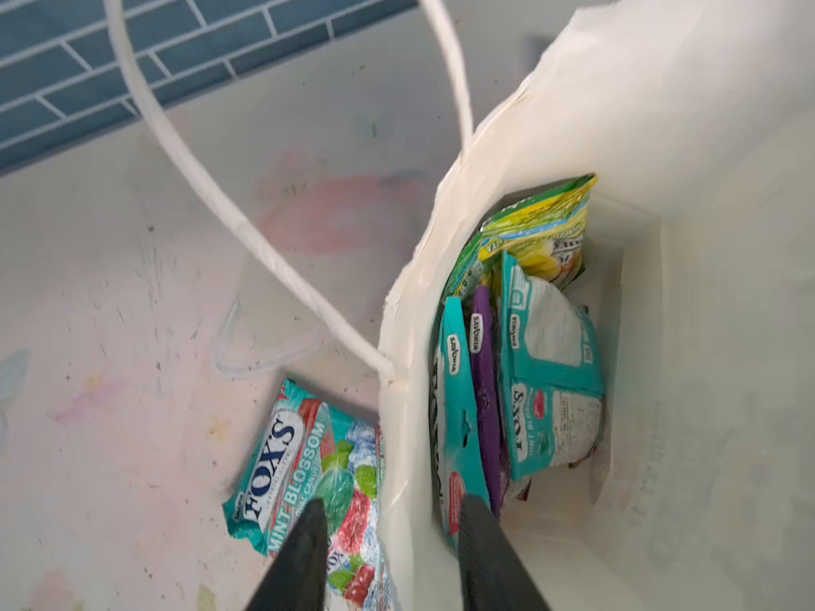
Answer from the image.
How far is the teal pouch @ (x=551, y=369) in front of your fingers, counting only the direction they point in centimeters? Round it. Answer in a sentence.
Moving straight along its axis, the tool tip reaches the level of the teal pouch @ (x=551, y=369) after 16 cm.
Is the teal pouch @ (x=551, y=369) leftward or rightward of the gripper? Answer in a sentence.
With respect to the fingers, the teal pouch @ (x=551, y=369) is located on the right.
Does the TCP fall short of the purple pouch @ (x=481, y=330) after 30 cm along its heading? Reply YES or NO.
NO
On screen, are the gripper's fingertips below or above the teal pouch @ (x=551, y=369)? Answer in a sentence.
In the image, the gripper's fingertips are below the teal pouch @ (x=551, y=369).
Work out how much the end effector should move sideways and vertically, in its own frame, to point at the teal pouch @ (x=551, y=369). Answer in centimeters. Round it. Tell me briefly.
It's 11 cm right and 9 cm down.
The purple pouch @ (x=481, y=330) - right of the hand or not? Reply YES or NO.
YES
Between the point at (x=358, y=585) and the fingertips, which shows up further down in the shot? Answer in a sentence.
The point at (x=358, y=585) is further down in the shot.
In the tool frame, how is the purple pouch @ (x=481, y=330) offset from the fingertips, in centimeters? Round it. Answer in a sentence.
Move the gripper 6 cm right, 5 cm down and 15 cm forward.
